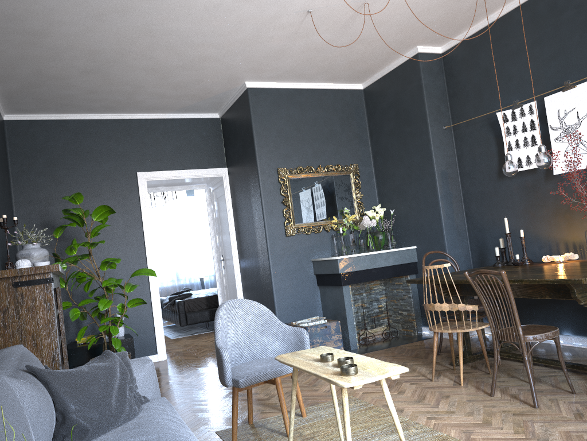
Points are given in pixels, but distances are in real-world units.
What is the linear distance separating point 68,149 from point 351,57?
338 centimetres

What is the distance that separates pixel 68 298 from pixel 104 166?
1.58 meters

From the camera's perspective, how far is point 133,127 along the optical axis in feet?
20.4

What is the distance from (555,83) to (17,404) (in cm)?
435

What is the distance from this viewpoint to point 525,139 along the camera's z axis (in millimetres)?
4391

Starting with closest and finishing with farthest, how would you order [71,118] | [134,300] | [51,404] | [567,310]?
[51,404] → [567,310] → [134,300] → [71,118]

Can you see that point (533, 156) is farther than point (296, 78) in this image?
No

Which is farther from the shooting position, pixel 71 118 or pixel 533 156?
pixel 71 118

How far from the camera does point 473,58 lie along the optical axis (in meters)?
4.97

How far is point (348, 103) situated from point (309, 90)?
52cm

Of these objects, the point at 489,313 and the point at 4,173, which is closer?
the point at 489,313

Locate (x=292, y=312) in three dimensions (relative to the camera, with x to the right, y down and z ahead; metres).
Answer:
(-0.02, 0.92, 5.59)

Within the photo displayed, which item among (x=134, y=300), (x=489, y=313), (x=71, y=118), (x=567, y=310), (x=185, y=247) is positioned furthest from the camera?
(x=185, y=247)

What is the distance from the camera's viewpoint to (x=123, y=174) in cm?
612

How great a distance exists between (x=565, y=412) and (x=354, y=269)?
2673 millimetres

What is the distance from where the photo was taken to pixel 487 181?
4.96 m

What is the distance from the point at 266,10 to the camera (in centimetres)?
403

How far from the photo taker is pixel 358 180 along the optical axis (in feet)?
20.0

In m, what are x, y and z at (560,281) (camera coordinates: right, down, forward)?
(1.52, 0.30, 2.89)

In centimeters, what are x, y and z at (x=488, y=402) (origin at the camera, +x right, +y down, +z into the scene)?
(120, 107, 312)

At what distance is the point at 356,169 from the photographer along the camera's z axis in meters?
6.07

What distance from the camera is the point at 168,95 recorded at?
5.70 meters

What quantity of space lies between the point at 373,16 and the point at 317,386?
314cm
